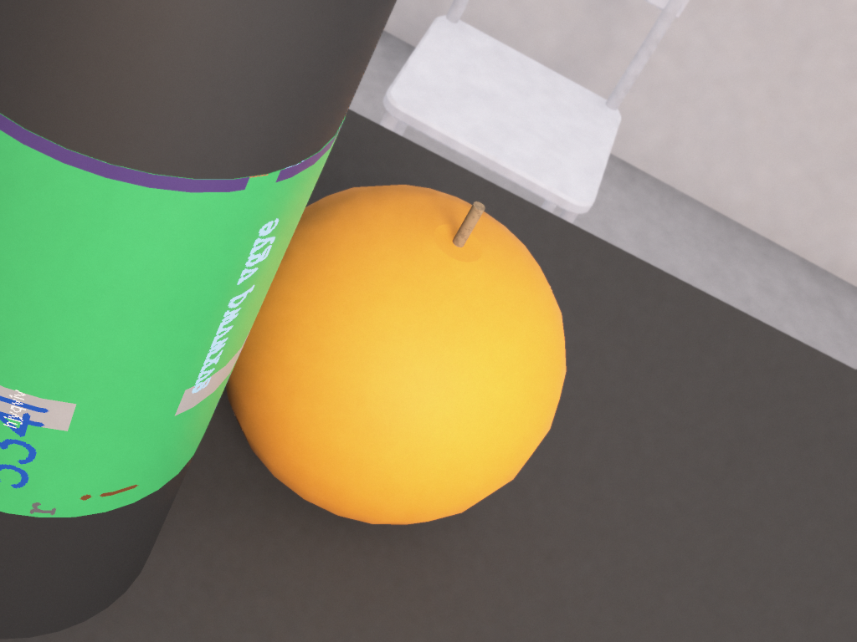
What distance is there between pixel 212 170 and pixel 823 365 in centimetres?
28.6

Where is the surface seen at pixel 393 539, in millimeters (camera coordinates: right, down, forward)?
(-8, 49, 274)

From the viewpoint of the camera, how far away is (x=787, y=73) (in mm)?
3086

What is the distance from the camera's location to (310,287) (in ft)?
0.768

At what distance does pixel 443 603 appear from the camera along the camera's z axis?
10.51 inches

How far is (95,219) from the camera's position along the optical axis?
15.2 cm

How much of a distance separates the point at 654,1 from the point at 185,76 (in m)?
2.386

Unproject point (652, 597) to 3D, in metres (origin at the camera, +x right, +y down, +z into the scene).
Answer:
(0.054, 0.067, 0.293)

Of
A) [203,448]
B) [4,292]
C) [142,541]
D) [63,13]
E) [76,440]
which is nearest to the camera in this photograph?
[63,13]

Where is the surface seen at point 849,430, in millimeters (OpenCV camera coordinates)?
(129, 33, 372)

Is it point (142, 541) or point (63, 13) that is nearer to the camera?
point (63, 13)

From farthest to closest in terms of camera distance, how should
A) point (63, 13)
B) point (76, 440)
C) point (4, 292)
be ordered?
1. point (76, 440)
2. point (4, 292)
3. point (63, 13)

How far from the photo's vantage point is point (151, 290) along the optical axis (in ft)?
0.536

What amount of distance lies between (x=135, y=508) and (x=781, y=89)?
3.121m

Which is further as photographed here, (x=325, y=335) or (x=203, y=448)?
(x=203, y=448)

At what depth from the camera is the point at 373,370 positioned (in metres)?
0.228

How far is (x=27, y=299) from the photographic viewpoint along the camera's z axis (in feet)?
0.532

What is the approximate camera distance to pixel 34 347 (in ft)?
0.552

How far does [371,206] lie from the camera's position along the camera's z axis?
0.246 meters

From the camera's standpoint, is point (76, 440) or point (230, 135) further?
point (76, 440)

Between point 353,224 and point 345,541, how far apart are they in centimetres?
7.3
